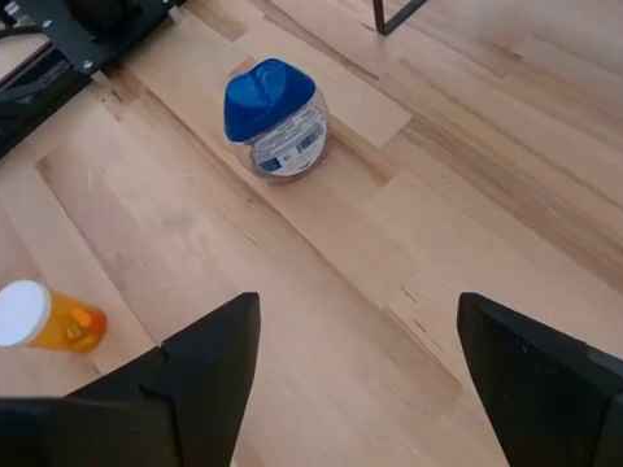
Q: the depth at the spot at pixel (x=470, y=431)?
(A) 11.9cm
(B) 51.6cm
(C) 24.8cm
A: C
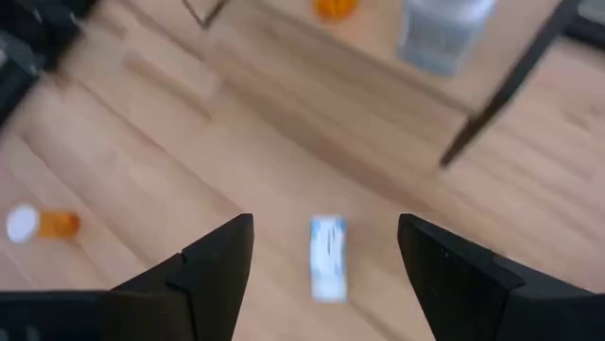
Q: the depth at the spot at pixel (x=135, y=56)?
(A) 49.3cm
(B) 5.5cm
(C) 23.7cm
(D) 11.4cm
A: A
